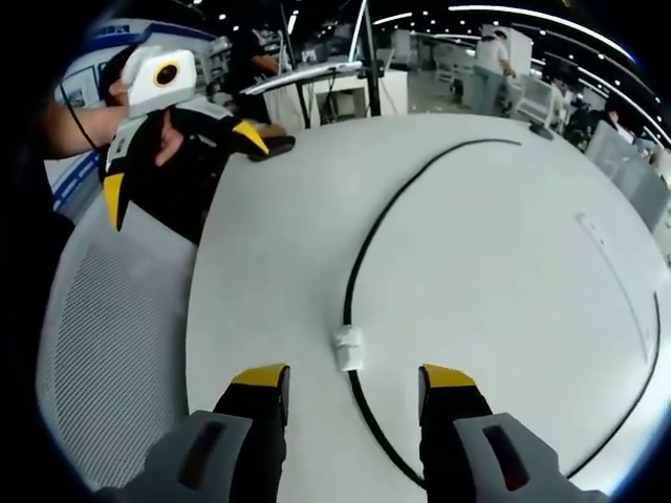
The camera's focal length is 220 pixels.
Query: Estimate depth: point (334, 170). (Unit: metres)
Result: approx. 0.317 m
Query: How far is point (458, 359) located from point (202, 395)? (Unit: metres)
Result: approx. 0.221 m
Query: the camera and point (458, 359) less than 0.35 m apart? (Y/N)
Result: Y
